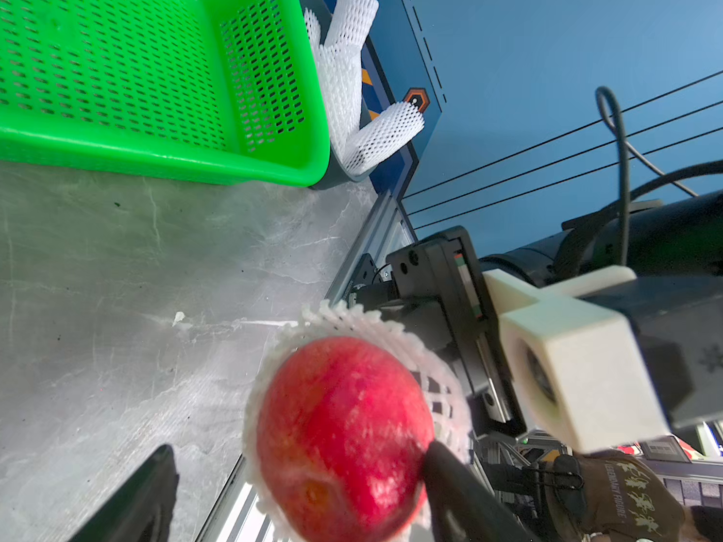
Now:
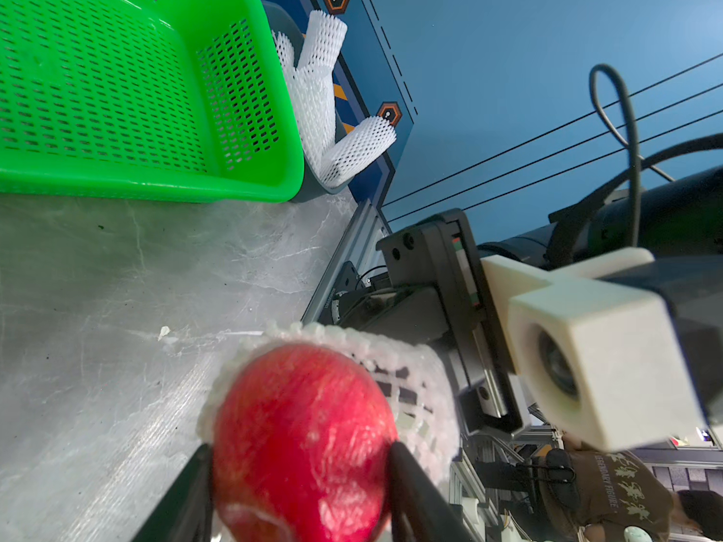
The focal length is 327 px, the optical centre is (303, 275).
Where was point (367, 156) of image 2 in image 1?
[393, 144]
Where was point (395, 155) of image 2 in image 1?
[420, 144]
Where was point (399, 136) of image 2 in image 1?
[427, 124]
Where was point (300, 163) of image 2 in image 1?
[326, 146]
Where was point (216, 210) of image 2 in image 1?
[235, 193]
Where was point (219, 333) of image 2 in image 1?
[234, 322]
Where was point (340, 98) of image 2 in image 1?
[365, 83]
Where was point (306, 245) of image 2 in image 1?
[325, 234]
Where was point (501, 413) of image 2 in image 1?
moved
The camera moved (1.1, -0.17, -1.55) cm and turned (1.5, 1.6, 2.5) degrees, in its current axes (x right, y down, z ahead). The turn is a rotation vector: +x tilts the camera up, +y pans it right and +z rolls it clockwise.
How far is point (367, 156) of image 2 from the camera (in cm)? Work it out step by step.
Match in image 1: (393, 144)
Lens distortion: small, but non-square pixels can throw off triangulation
Depth by eye ≈ 47.6 cm
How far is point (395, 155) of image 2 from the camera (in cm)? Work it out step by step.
Match in image 1: (420, 144)
Lens distortion: small, but non-square pixels can throw off triangulation
Depth by eye ≈ 64.6 cm
